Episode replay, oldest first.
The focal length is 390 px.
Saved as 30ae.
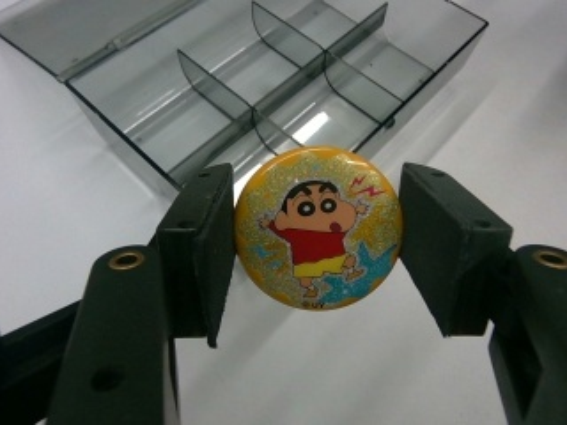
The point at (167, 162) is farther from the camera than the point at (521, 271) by 14.6 cm.
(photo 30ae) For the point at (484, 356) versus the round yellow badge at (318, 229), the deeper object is the point at (484, 356).
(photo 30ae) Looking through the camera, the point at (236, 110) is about 21.4 cm away.
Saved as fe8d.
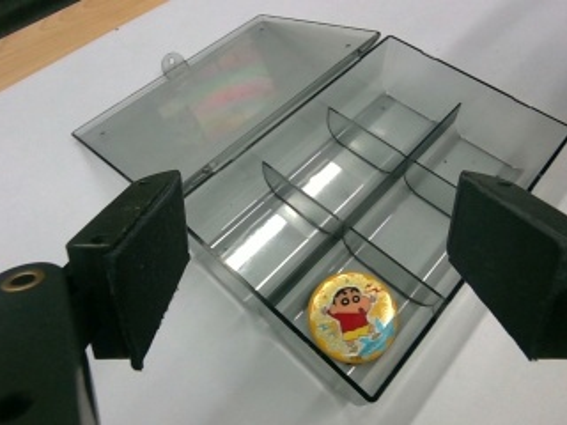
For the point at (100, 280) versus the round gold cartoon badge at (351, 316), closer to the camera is the point at (100, 280).
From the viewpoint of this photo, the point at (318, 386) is 18.3 cm away.
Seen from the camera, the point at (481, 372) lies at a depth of 18.3 cm.
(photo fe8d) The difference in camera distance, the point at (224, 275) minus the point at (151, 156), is -4.8 cm.
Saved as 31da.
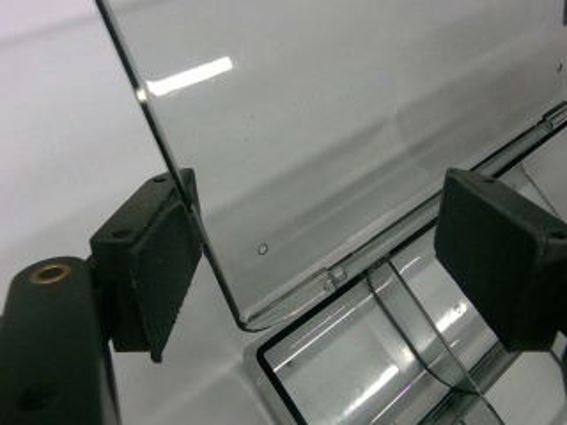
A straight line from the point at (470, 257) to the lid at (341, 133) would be 10.7 cm long.
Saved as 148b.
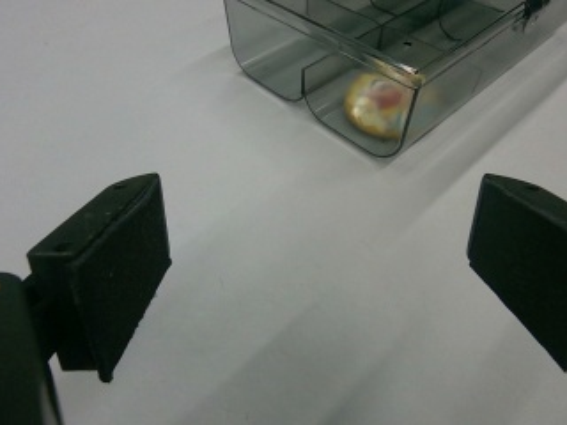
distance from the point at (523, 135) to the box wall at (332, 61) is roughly 10.5 cm
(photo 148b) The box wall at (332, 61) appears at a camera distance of 16.7 cm.
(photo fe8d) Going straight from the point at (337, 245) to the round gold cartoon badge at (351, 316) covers 4.1 cm.
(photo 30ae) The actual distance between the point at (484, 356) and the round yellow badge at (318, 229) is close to 13.3 cm.
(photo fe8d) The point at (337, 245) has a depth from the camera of 21.3 cm.
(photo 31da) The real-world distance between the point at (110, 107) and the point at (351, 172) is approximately 10.9 cm.
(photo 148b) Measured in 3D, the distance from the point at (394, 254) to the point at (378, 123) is 5.8 cm.
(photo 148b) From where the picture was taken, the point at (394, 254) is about 15.1 cm away.
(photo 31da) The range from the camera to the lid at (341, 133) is 18.5 cm.
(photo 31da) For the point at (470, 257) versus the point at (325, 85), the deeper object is the point at (325, 85).
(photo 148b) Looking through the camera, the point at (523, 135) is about 19.0 cm away.
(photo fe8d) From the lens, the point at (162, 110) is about 28.0 cm away.
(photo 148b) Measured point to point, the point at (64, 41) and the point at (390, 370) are 28.8 cm apart.
